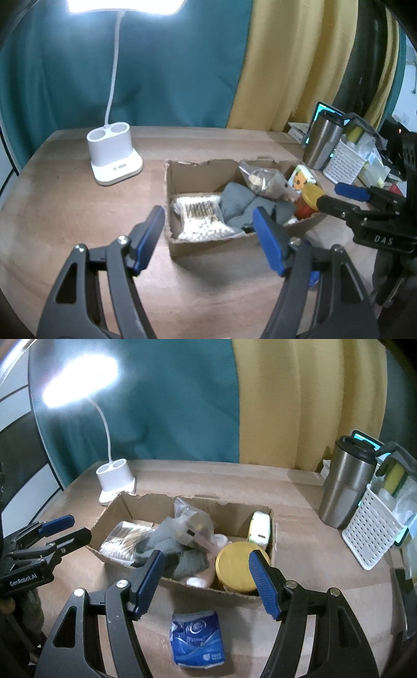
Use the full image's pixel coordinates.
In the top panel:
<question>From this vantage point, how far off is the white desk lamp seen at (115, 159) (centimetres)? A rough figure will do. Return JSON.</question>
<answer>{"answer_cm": 28}</answer>
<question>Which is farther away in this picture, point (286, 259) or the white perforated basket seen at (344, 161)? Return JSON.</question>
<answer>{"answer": "white perforated basket seen at (344, 161)"}</answer>
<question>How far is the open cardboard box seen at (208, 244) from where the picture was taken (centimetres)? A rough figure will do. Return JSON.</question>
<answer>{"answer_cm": 15}</answer>
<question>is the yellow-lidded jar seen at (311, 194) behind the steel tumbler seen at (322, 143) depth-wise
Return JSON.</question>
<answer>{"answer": false}</answer>
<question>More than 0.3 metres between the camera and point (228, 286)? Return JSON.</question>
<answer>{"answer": false}</answer>
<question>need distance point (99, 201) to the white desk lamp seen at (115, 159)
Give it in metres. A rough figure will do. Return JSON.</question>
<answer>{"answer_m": 0.09}</answer>
